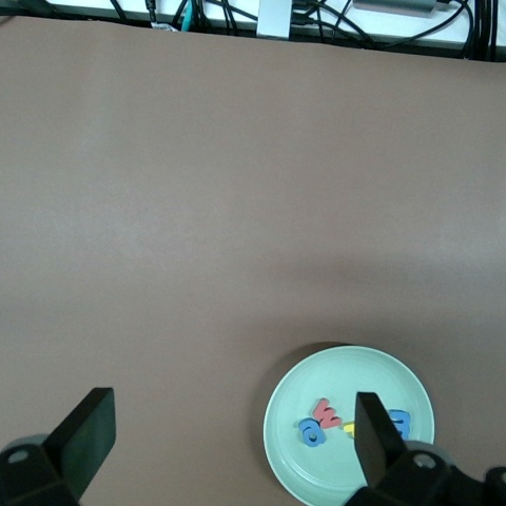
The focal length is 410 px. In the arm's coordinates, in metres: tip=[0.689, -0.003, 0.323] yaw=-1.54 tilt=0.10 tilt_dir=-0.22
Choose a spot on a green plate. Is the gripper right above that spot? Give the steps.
Green plate: pixel (323, 474)
Spot straight below the gripper: (246, 312)
Error right in the image ~ 0.089 m
Error up in the image ~ -0.198 m
Image right, in the arm's axes = (cos(yaw), sin(yaw)) = (cos(-1.54), sin(-1.54)) = (0.031, -1.000)
Image up, in the arm's axes = (-sin(yaw), cos(yaw)) = (1.000, 0.031)
Move = error right * image right + error up * image up = 0.089 * (0.031, -1.000) + (-0.198) * (1.000, 0.031) = (-0.195, -0.095) m
Target = tip + move = (0.689, -0.003) + (-0.195, -0.095) = (0.494, -0.098) m
Length of the move = sqrt((-0.195)**2 + (-0.095)**2) = 0.217 m
Lined up (within 0.02 m)? 0.217 >= 0.02, so no
